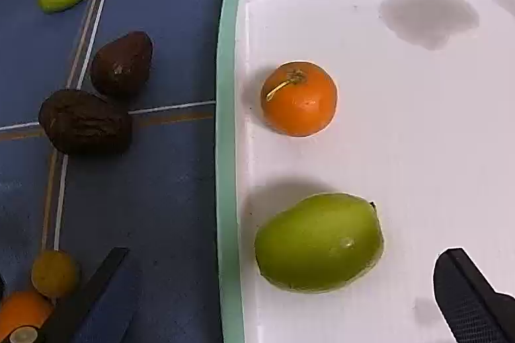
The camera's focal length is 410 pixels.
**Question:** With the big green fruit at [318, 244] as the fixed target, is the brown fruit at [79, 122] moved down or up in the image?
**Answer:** Down.

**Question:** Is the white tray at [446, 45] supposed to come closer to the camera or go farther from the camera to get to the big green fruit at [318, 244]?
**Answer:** Closer.

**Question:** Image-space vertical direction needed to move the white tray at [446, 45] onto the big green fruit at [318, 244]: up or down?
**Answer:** Down.

